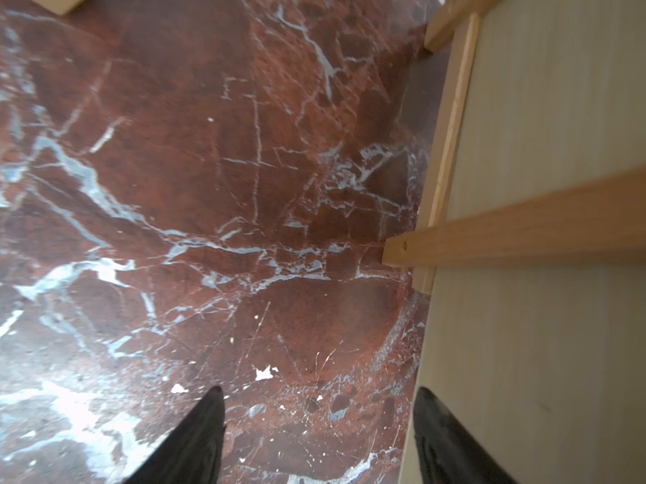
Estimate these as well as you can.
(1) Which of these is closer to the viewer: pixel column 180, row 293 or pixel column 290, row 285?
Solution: pixel column 180, row 293
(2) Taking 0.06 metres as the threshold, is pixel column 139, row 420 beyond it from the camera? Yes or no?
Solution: yes
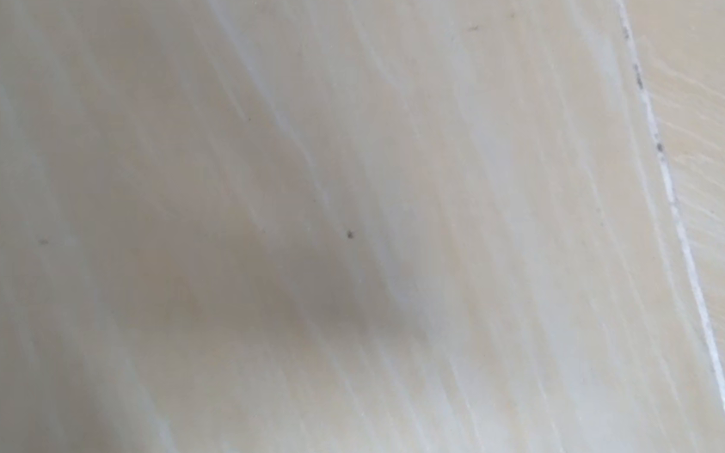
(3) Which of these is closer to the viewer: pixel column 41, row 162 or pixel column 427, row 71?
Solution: pixel column 41, row 162
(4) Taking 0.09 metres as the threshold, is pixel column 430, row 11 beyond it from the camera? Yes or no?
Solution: yes
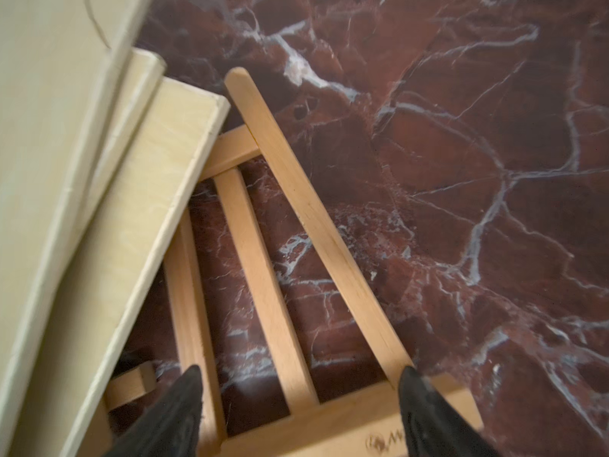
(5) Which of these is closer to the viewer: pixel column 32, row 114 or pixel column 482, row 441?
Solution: pixel column 482, row 441
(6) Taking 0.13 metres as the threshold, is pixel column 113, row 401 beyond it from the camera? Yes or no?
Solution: yes
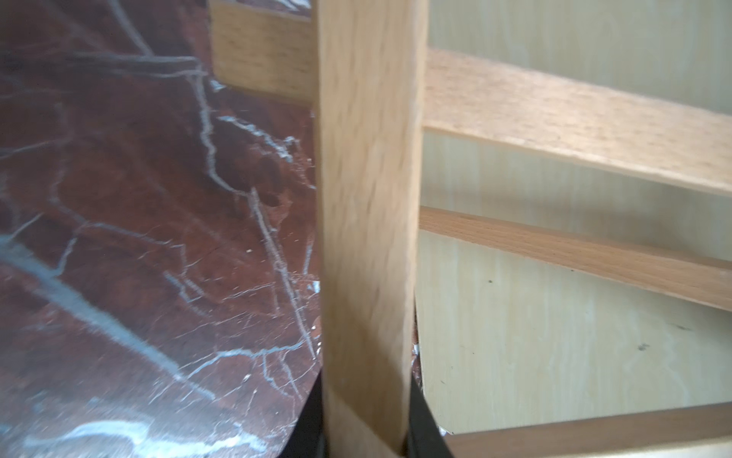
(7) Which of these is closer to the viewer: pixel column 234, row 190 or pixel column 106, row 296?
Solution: pixel column 106, row 296
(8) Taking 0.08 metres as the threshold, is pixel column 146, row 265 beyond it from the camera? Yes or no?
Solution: yes
